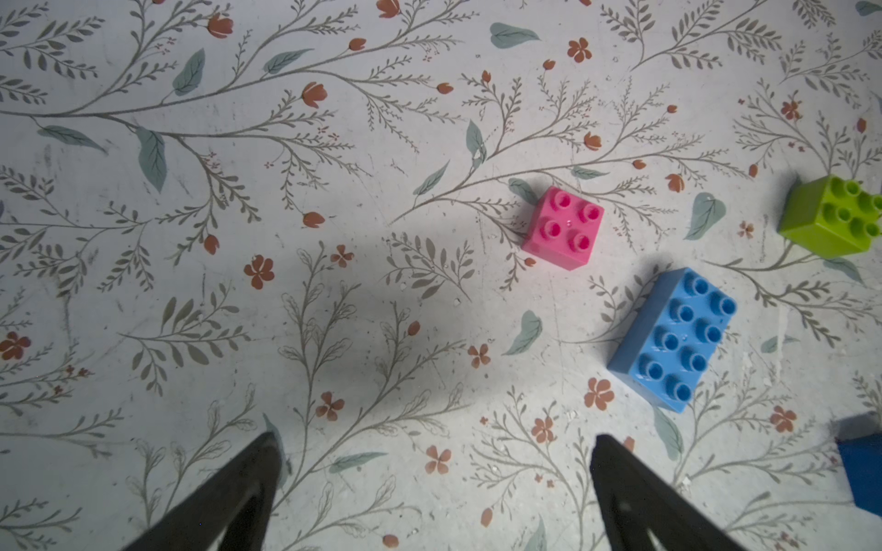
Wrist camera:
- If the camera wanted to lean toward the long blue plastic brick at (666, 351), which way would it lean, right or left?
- Right
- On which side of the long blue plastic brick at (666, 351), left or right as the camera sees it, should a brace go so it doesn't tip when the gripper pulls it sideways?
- Left
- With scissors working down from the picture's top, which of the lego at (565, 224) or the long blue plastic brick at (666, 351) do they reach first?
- The lego
